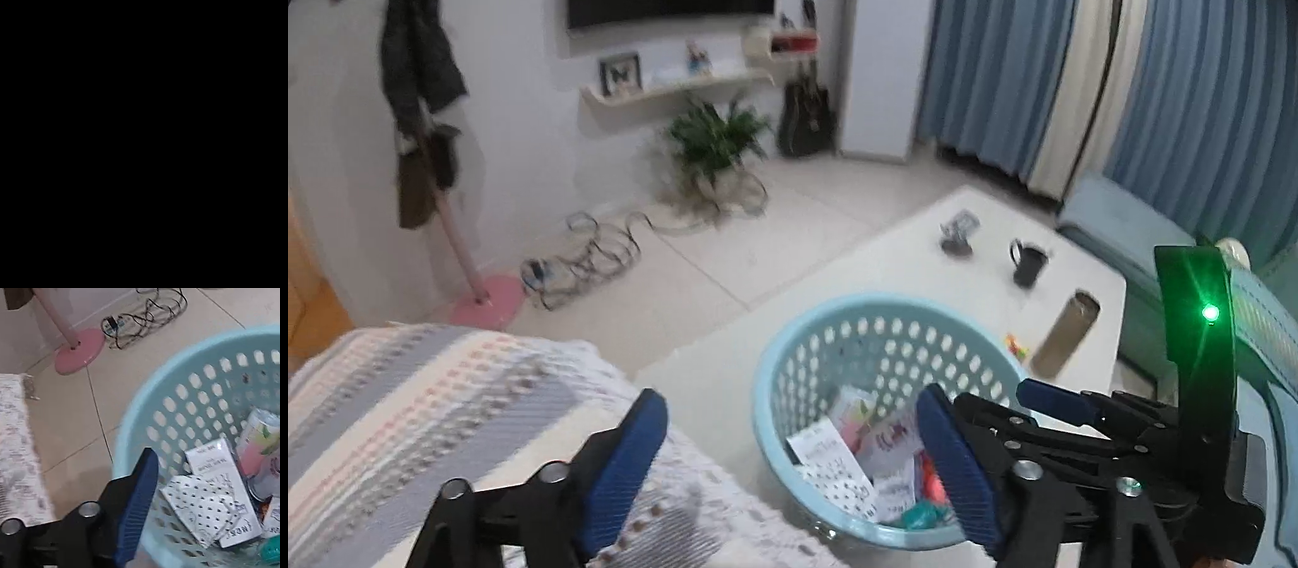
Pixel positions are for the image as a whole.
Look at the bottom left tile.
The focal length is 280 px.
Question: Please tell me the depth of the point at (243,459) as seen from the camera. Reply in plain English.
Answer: The z-distance from the camera to the point at (243,459) is 34.4 centimeters.

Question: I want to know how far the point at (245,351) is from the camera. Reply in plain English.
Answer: The range from the camera to the point at (245,351) is 29.0 centimeters.

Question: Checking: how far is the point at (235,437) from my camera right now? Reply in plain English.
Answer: From the viewpoint of this photo, the point at (235,437) is 40.0 centimeters away.

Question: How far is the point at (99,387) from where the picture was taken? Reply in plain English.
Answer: The distance from the camera to the point at (99,387) comes out to 137.1 centimeters.

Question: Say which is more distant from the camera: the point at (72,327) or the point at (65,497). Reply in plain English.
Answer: Of the point at (72,327) and the point at (65,497), the one farther from the camera is the point at (72,327).

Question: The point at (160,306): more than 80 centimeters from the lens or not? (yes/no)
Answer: Yes

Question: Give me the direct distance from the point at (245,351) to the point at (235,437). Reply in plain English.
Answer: In the real scene, the point at (245,351) and the point at (235,437) are separated by 15.2 centimeters, point to point.

